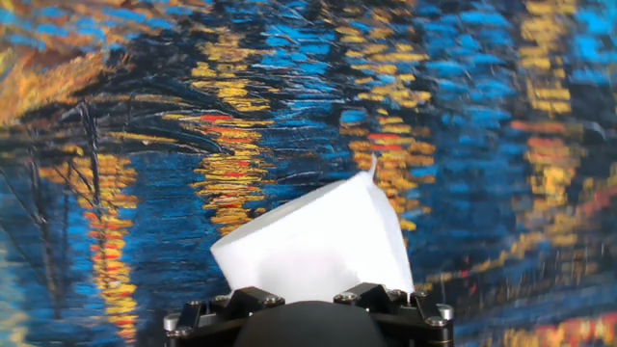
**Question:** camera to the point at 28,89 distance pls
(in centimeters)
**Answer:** 36.8 centimeters

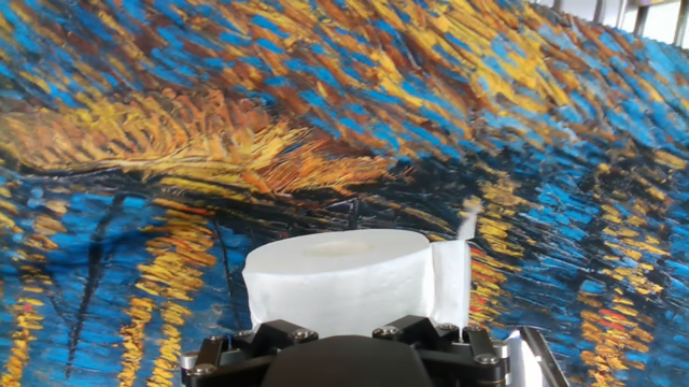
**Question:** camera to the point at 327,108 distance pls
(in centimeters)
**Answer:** 41.1 centimeters

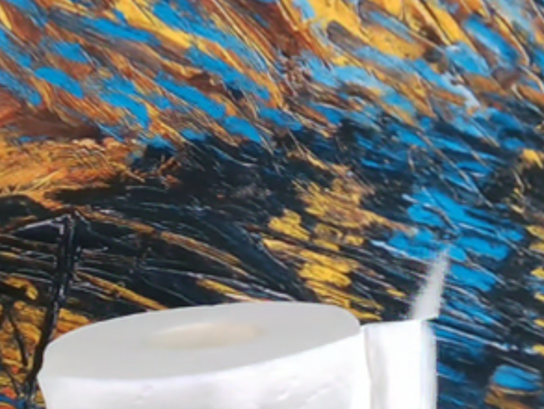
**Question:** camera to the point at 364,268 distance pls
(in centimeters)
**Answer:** 40.9 centimeters

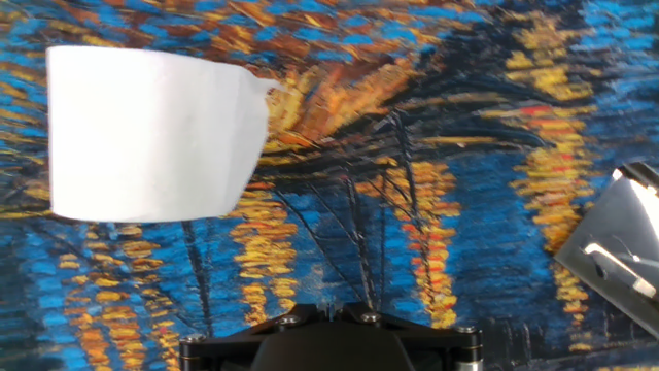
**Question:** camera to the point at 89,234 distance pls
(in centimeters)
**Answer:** 40.3 centimeters

